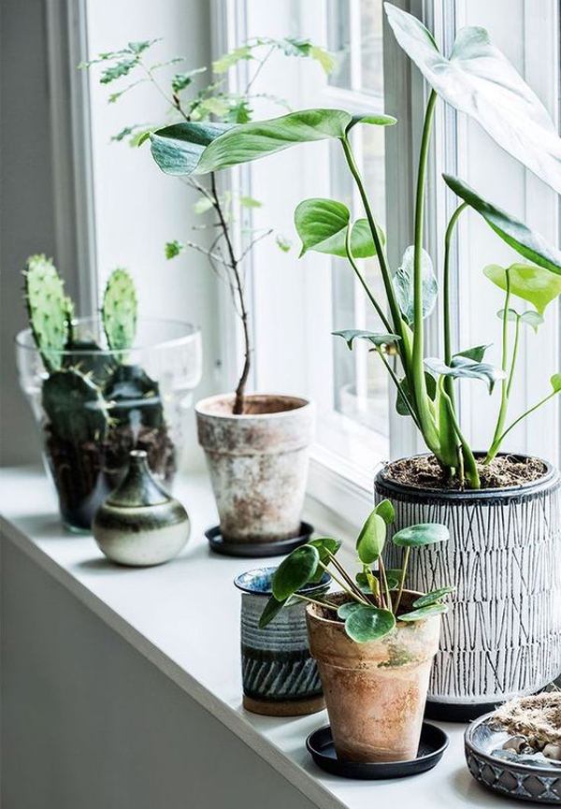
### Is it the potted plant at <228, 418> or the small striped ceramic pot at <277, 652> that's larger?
the potted plant

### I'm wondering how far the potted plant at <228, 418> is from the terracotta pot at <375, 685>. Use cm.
approx. 55cm

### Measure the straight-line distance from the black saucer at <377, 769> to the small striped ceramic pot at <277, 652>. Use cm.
approx. 16cm

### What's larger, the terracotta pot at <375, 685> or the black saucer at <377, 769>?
the terracotta pot

